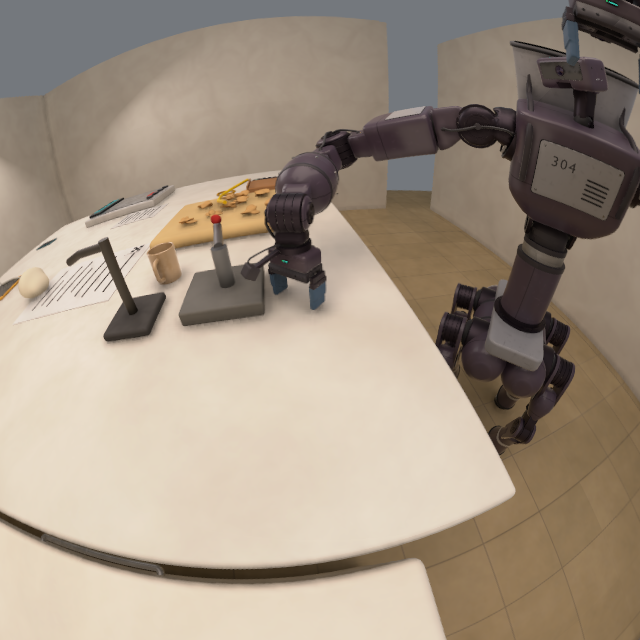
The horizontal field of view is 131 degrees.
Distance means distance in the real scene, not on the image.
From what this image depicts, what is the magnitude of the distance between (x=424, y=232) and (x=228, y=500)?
3.088m

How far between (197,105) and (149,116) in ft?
1.996

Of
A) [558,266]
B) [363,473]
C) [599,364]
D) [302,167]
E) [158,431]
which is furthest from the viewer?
[599,364]

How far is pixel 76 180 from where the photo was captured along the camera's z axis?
7.830 feet

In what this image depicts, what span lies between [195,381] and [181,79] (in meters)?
3.521

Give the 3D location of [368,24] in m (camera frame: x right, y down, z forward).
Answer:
(0.566, -3.446, 1.922)

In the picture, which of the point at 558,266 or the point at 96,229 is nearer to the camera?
the point at 558,266

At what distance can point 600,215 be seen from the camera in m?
0.360

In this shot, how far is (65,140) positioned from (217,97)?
85.34 inches

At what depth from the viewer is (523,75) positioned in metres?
0.344

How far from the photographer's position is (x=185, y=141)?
2553mm

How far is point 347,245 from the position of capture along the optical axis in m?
0.803

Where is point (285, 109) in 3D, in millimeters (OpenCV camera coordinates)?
(-393, -2399, 2555)

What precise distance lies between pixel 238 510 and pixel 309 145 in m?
3.473

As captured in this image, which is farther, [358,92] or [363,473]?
[358,92]

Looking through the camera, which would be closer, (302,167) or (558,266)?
(302,167)

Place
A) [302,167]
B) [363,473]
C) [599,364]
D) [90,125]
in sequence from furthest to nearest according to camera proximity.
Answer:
[90,125] > [599,364] > [302,167] > [363,473]

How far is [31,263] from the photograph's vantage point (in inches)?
44.47

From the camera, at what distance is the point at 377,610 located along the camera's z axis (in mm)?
171

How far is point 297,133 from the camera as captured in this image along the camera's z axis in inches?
108.81

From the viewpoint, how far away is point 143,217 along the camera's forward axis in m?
1.340

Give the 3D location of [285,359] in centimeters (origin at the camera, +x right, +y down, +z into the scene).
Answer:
(-5.7, 6.6, 46.2)

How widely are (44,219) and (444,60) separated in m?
5.283
